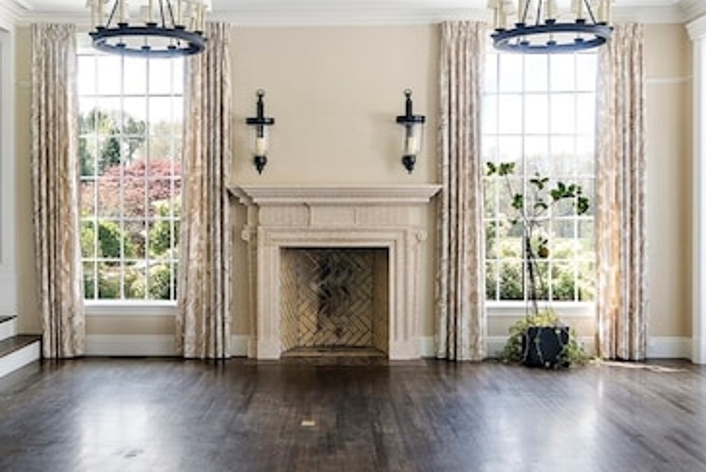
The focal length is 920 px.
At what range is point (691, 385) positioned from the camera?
770 cm

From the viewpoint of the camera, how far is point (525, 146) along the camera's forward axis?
30.9 ft

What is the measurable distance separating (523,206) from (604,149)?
3.07 feet

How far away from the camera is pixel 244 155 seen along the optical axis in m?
9.17

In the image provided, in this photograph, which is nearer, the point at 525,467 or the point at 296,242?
the point at 525,467

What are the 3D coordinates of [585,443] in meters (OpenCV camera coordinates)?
(1.40, 1.26, 5.65)

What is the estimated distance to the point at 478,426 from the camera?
6.12 metres

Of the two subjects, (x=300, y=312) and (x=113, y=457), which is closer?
(x=113, y=457)

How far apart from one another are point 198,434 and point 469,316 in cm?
387

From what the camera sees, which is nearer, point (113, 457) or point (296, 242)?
point (113, 457)

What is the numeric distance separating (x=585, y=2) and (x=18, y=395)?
4959 millimetres

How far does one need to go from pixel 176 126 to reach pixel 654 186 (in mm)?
4786

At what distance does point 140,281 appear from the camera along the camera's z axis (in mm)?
9401

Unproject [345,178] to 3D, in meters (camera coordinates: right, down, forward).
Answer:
(-0.08, -0.57, 9.19)

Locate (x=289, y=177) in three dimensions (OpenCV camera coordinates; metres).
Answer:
(-0.64, -0.59, 9.17)

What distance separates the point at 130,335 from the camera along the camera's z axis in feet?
30.3

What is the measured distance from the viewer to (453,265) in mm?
9059

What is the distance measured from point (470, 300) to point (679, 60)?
3.11m

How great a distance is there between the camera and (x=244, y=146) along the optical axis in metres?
9.17

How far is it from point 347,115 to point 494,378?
117 inches

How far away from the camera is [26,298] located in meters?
9.18
